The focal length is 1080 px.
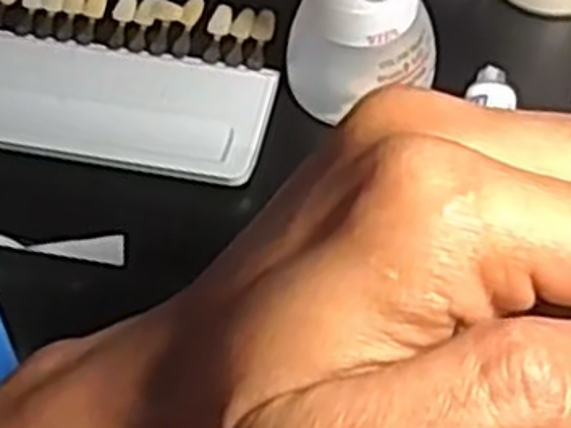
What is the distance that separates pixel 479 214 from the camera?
0.164 metres

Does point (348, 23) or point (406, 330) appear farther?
point (348, 23)

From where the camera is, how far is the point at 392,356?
166 mm

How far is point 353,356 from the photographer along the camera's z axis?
165mm

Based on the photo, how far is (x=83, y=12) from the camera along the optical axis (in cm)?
39.7

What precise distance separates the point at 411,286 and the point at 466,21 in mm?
293

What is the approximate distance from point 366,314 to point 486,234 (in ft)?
0.072

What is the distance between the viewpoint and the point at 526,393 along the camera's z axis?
15.5 centimetres

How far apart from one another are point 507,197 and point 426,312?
22 millimetres

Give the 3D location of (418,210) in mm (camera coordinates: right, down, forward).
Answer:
(20, 0, 164)

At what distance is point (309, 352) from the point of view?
165 mm

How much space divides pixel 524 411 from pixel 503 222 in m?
0.029

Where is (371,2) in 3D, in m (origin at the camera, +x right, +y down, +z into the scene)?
(0.026, -0.064, 0.324)

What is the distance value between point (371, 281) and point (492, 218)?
0.068 feet

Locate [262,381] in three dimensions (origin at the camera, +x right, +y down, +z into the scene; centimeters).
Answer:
(-0.3, 2.6, 16.7)

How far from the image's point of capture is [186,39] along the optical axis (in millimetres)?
388

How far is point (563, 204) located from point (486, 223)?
1.4 centimetres

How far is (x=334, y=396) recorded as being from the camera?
16.1 centimetres

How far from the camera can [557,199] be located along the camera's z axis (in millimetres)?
168
